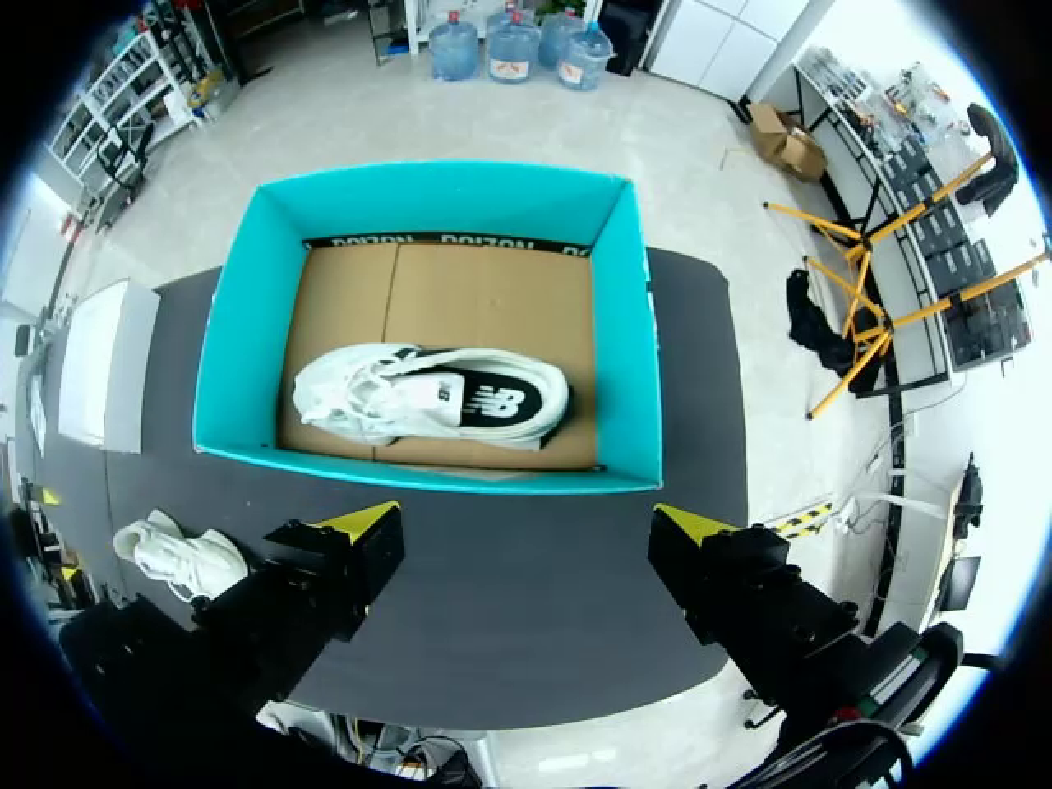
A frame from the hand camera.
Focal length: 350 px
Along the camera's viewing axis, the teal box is 345 millimetres out.
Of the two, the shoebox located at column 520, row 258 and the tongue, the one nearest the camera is the tongue.
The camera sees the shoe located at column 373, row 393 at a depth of 297 millimetres.
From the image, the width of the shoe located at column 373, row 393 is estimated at 78 millimetres.
